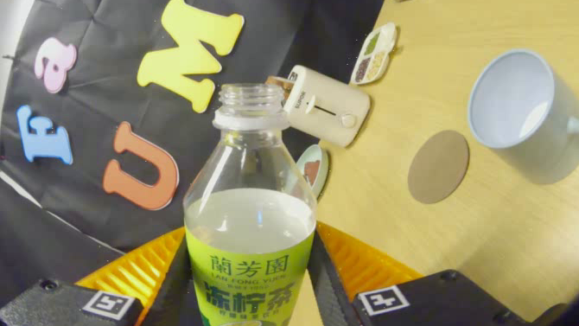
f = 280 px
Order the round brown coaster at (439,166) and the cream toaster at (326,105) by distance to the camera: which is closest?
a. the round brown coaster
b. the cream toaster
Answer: a.
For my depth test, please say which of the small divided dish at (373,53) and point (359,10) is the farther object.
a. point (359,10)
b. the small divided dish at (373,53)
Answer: a.
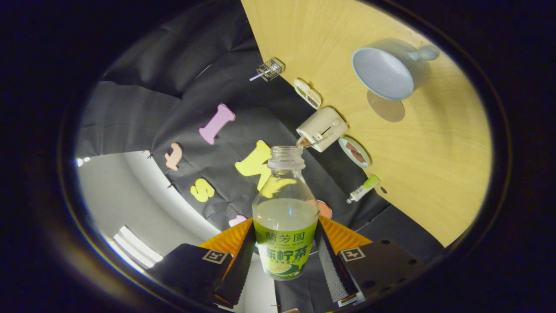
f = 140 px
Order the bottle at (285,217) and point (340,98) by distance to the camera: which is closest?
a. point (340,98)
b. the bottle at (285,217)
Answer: b.
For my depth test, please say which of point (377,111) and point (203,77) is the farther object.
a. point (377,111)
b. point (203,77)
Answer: b.
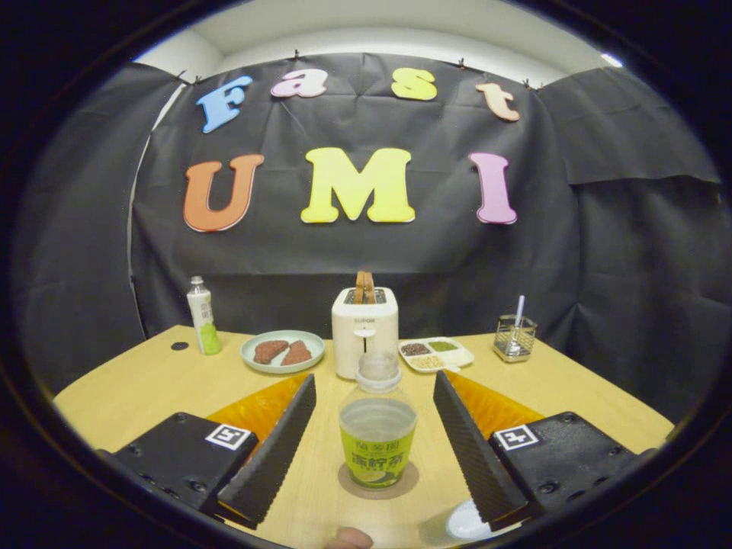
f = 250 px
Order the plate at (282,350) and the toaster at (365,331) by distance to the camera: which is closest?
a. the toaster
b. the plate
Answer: a.
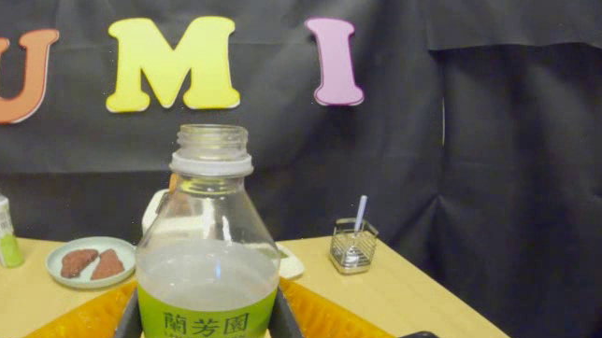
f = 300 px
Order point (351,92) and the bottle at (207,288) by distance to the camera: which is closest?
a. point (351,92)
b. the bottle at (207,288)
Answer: b.
